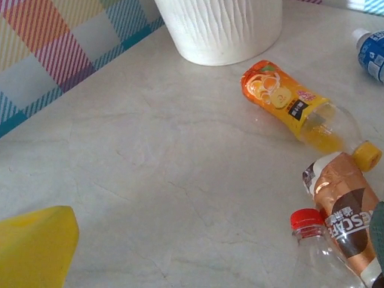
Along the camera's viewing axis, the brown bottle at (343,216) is 26.3 cm out.
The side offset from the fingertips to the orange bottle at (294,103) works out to 9.0 cm to the right.
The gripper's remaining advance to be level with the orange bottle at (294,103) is 26.3 cm.
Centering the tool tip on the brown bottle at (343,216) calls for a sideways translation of 10.9 cm to the right.
